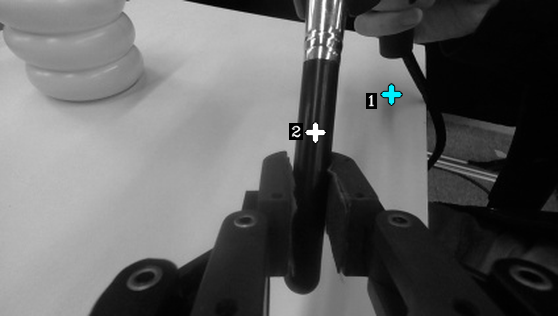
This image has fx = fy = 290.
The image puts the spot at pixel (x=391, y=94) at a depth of thirty-three centimetres.
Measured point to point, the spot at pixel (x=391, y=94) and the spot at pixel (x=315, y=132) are twenty-eight centimetres apart.
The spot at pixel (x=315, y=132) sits nine centimetres from the camera.
